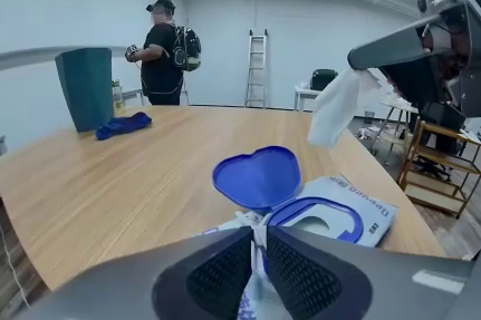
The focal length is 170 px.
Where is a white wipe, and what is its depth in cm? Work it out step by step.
Location: (336, 105)
Edge pixels: (320, 91), (352, 118)
Span in pixels = sqrt((352 - 320)**2 + (118 - 91)**2) = 42 px
Actual span ~ 5.1 cm
Distance = focal length * actual span / span in pixels = 170 * 5.1 / 42 = 20.6 cm
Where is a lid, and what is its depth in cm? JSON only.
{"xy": [260, 176], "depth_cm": 18.5}
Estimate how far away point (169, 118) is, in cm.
59.5
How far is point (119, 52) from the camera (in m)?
2.035
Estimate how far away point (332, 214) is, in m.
0.156
